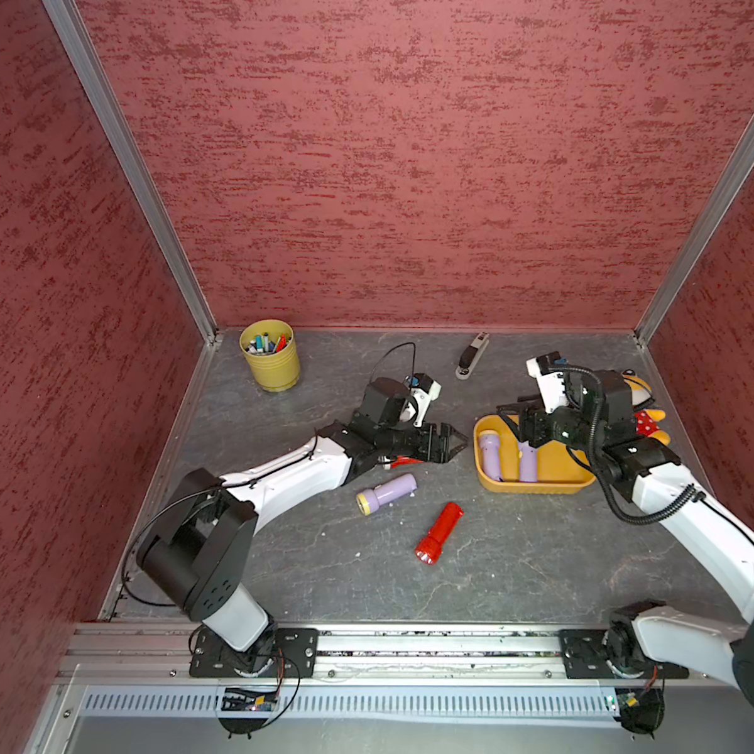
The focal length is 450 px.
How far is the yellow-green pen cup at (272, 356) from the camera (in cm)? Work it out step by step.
Edge pixels: (250, 367), (295, 344)
Real size ≈ 11.1 cm
Size in the image = sqrt((295 - 250)^2 + (367 - 344)^2) = 51 px
Distance from the camera = focal length * real size / size in the image = 450 * 11.1 / 51 = 97.9 cm
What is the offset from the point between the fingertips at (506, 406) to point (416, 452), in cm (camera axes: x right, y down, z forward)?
-16.1, 7.3, -4.8
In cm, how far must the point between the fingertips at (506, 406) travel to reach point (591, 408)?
21.1
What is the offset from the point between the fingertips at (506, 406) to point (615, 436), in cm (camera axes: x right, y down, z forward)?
10.9, 2.7, -19.1
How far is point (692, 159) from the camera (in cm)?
90.8
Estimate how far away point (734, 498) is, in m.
0.94
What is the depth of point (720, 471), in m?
0.98
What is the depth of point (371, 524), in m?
0.90
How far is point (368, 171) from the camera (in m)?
0.92
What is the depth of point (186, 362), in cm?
115.7
